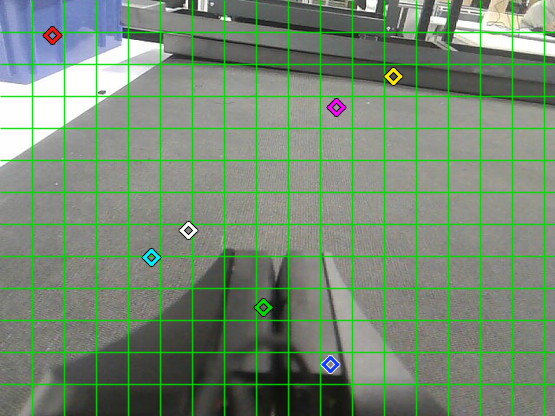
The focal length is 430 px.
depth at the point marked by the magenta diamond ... 796 mm
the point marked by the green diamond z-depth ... 90 mm
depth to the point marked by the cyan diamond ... 328 mm
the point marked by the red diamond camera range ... 767 mm
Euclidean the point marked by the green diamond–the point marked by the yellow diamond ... 1087 mm
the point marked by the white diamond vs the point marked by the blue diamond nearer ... the point marked by the blue diamond
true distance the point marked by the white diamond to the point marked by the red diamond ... 593 mm
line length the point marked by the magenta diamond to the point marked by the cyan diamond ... 555 mm
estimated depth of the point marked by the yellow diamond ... 1083 mm
